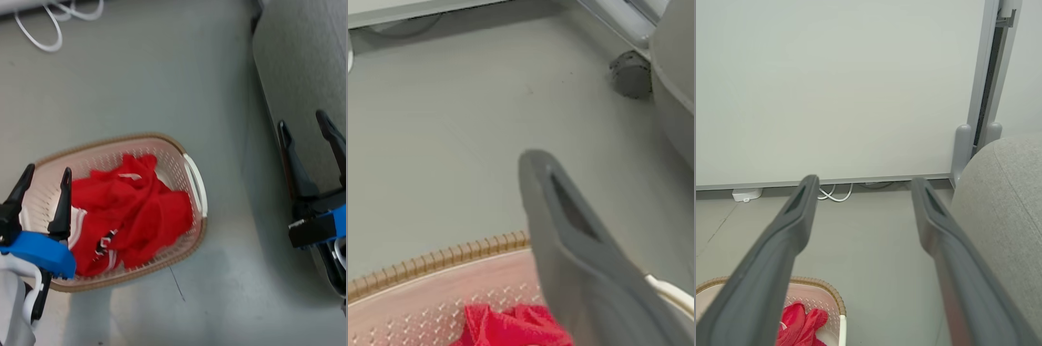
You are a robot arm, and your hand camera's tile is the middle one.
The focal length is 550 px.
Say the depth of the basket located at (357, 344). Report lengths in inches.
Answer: 14.1 in
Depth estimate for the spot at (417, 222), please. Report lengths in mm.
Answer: 548 mm
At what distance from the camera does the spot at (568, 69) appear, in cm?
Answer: 76.5 cm
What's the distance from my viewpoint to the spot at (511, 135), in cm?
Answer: 65.7 cm
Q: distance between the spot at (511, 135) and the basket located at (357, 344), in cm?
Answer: 35.3 cm
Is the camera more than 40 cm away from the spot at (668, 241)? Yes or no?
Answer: yes
